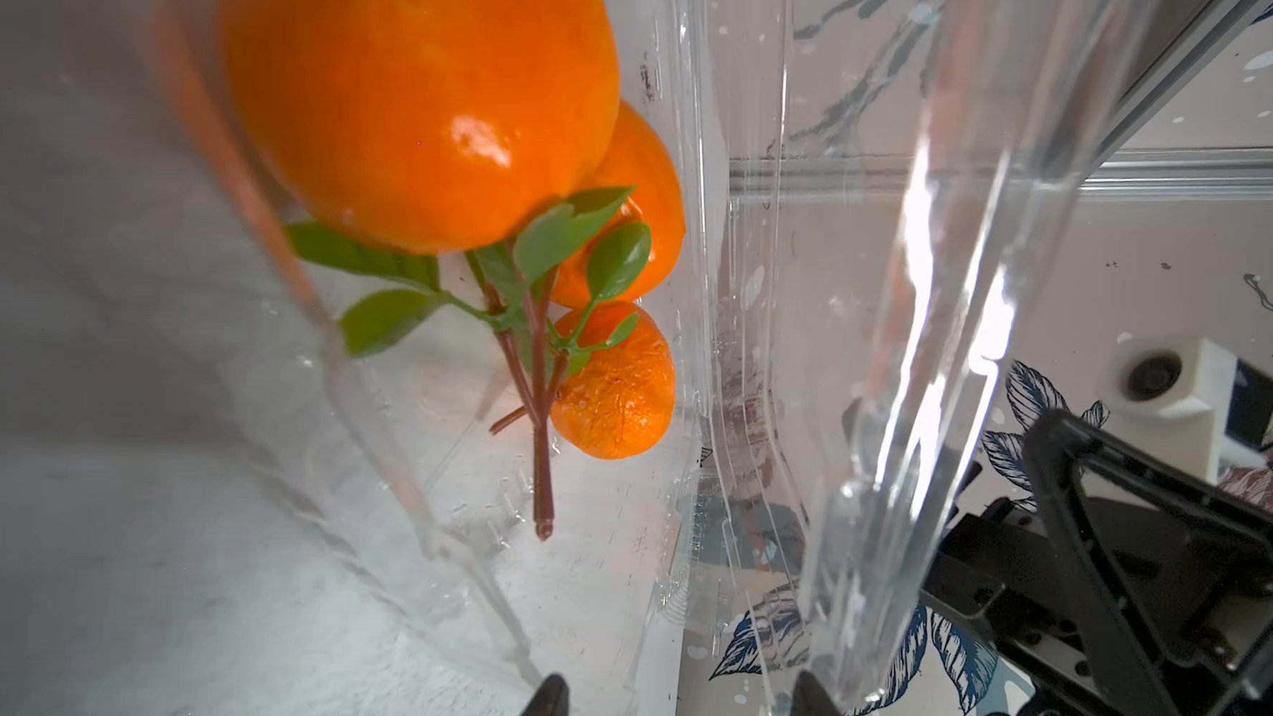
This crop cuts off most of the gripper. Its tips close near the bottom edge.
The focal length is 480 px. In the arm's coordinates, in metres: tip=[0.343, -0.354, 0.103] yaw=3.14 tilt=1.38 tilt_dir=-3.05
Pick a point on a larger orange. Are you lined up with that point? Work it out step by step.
Larger orange: at (426, 114)
Where the gripper would land if it went straight down: (316, 625)
Offset right in the picture ≈ 0.003 m
Offset up in the picture ≈ 0.094 m
Picture right, in the arm's axes = (cos(yaw), sin(yaw)) = (cos(3.14), sin(3.14)) = (-1.000, 0.002)
Picture up, in the arm's axes = (-sin(yaw), cos(yaw)) = (-0.002, -1.000)
Move = offset right × picture right + offset up × picture up = 0.003 × (-1.000, 0.002) + 0.094 × (-0.002, -1.000) = (-0.003, -0.094) m
New position = tip + move = (0.343, -0.354) + (-0.003, -0.094) = (0.340, -0.448) m
Length of the move = √((-0.003)² + (-0.094)²) = 0.094 m
Lined up (within 0.02 m)? 0.094 ≥ 0.02, so no
